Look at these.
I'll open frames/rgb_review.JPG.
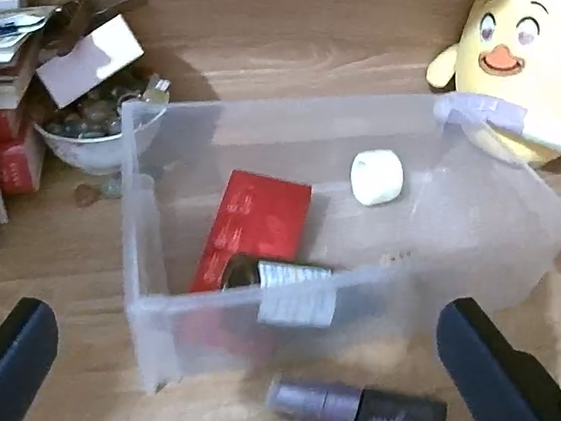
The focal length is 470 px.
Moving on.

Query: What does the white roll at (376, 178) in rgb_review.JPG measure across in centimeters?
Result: 4.2 cm
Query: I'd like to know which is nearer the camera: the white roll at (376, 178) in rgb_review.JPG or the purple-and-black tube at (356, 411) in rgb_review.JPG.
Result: the purple-and-black tube
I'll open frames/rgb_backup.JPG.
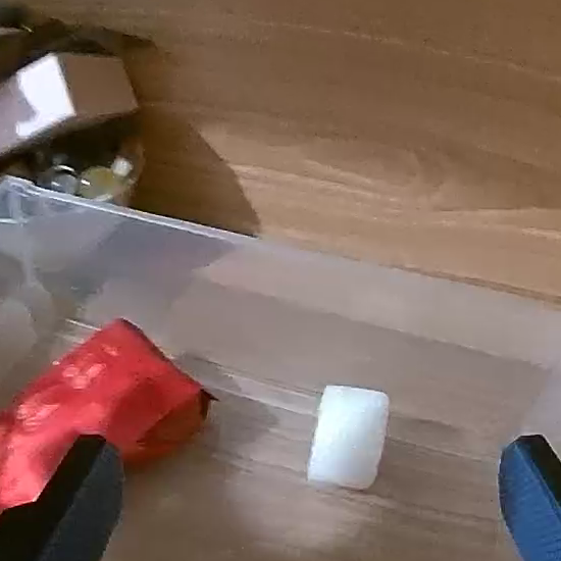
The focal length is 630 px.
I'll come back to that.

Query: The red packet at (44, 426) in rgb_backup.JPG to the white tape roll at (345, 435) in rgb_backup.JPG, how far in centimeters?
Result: 11.9 cm
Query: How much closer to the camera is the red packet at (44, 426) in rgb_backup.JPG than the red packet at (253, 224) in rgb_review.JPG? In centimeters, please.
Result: 6.2 cm
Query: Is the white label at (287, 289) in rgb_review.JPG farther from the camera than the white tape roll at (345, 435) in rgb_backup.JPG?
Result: no
